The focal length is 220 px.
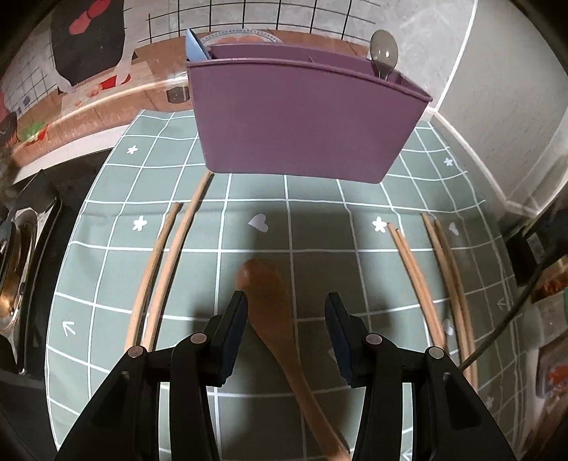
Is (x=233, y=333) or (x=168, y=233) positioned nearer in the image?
(x=233, y=333)

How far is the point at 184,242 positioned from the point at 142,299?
0.051 meters

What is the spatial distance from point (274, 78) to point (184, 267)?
0.139 m

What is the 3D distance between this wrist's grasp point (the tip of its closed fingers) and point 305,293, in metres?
0.014

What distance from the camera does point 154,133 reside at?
20.6cm

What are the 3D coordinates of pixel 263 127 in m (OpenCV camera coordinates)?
(-0.016, -0.084, 0.146)

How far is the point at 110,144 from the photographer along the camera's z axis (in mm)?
203

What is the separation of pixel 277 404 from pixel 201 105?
20.0 cm

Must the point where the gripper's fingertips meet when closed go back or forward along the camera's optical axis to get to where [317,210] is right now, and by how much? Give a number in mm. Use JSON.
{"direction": "forward", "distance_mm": 42}

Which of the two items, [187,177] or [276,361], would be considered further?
[187,177]

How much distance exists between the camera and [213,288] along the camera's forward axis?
0.132 meters

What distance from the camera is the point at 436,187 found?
210mm

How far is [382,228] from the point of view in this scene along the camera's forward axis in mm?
170

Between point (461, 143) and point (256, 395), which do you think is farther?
point (461, 143)

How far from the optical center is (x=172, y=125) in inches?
8.66

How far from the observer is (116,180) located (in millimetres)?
164

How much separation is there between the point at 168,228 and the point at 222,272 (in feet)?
0.186

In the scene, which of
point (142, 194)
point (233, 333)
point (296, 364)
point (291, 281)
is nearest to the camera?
point (233, 333)

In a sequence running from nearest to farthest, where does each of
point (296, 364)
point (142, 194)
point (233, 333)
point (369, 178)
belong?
point (233, 333), point (296, 364), point (142, 194), point (369, 178)

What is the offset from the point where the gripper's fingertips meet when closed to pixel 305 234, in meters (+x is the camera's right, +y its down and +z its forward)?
(0.015, -0.039, 0.028)

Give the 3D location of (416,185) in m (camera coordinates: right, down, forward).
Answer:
(0.148, -0.061, 0.209)

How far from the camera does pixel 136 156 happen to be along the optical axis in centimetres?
18.4

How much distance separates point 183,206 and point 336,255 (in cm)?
12.5

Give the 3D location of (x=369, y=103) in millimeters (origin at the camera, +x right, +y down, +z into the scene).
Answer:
(60, -97, 124)

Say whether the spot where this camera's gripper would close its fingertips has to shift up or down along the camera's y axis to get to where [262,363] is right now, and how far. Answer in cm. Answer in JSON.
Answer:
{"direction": "down", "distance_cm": 3.7}

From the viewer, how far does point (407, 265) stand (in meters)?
0.152

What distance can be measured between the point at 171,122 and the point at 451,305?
362mm
